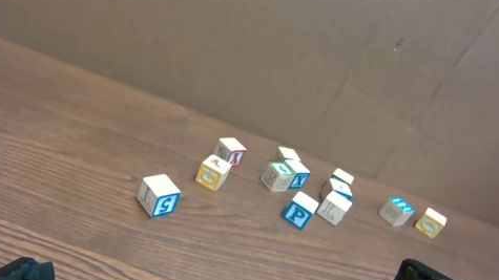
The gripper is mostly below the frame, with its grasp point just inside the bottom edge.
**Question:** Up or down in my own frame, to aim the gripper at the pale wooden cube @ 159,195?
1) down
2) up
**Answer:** 1)

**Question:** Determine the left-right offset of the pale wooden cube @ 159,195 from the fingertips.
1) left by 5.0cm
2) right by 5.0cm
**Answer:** 1)

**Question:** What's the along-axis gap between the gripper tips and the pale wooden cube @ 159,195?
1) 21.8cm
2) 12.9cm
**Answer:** 1)

